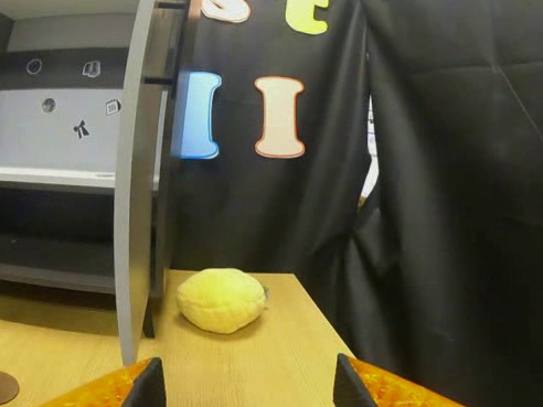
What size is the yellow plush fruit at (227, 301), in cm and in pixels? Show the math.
Real span ≈ 17.9 cm
Edges: (178, 301), (265, 301)
Span in pixels = 265 - 178 = 87 px
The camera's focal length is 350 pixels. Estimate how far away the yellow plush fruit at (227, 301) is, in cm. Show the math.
Distance = focal length × real span / span in pixels = 350 × 17.9 / 87 = 72.0 cm
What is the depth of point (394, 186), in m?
0.94
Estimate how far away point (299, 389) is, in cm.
55.0
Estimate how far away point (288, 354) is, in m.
0.66
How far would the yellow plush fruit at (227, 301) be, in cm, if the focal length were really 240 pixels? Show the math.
Distance = focal length × real span / span in pixels = 240 × 17.9 / 87 = 49.4 cm
